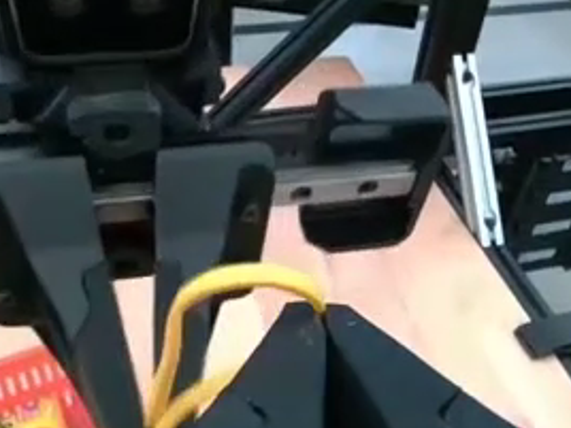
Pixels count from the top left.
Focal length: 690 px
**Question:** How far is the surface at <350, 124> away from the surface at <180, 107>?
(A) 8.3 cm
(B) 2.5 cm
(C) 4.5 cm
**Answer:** (C) 4.5 cm

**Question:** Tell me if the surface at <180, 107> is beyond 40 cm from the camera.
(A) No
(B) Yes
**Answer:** (A) No

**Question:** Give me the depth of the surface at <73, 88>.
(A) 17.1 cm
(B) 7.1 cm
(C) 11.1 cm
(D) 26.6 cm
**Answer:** (A) 17.1 cm

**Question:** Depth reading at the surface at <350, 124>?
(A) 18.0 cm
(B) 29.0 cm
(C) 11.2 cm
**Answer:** (A) 18.0 cm

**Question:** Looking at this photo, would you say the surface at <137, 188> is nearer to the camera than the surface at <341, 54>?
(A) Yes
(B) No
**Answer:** (A) Yes

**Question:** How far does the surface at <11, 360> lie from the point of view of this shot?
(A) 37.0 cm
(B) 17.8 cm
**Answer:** (A) 37.0 cm

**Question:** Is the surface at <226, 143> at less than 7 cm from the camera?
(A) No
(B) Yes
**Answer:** (A) No

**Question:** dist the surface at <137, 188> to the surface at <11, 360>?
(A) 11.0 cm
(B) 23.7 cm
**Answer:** (B) 23.7 cm

